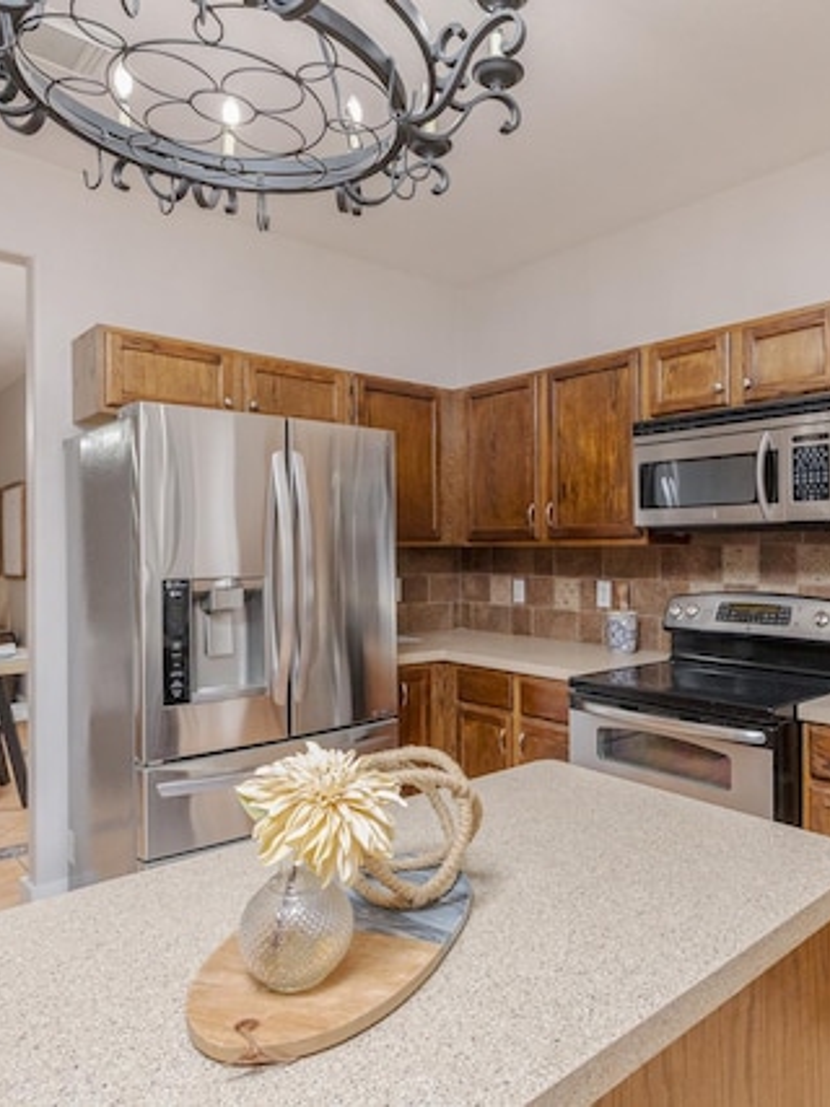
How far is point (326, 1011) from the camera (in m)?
0.783
